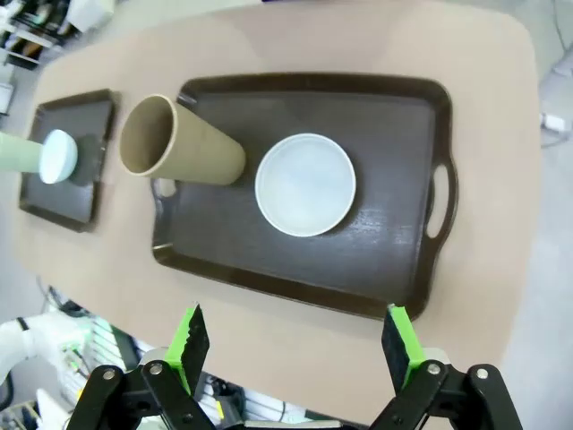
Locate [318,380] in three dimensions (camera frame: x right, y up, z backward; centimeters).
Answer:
(4.0, -21.1, -39.9)

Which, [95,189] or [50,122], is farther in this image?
[50,122]

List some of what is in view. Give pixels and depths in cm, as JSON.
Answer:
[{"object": "taupe tumbler", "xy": [180, 144], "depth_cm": 29.4}, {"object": "pale bluish-white bowl", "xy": [306, 184], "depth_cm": 38.3}]

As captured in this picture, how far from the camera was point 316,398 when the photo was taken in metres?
0.399

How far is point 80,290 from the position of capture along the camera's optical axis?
0.574 m

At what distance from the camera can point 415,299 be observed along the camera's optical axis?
350 mm

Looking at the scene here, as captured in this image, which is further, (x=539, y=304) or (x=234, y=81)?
(x=539, y=304)

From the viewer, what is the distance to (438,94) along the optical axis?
33.8 cm

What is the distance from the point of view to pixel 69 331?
73.2 centimetres

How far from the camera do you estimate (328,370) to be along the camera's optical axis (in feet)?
1.295

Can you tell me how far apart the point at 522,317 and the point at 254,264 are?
1198 mm

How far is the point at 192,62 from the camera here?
19.02 inches

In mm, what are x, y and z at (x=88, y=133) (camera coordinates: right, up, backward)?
(-418, 187, -571)

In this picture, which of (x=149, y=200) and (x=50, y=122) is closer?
(x=149, y=200)

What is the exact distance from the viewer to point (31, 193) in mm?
658

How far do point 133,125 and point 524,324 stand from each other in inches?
56.06

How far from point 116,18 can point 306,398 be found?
8.820ft

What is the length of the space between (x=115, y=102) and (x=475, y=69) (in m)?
0.620
